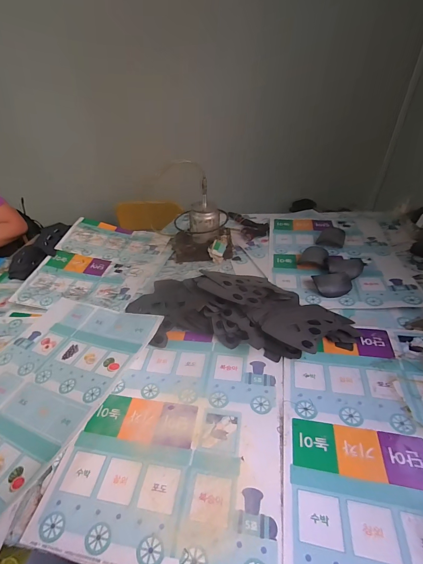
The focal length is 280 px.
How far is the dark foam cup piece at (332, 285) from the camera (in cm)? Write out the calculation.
Edge pixels: (315, 287), (352, 282)
Physical size ≈ 10.3 cm
Size in pixels = sqrt((352 - 315)^2 + (287 - 282)^2) = 37 px
Distance = focal length * physical size / size in pixels = 280 * 10.3 / 37 = 77.9 cm
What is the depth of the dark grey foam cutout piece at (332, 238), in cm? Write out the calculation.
Edge pixels: (315, 240), (345, 239)
Physical size ≈ 10.2 cm
Size in pixels = sqrt((345 - 315)^2 + (240 - 239)^2) = 30 px
Distance = focal length * physical size / size in pixels = 280 * 10.2 / 30 = 95.2 cm
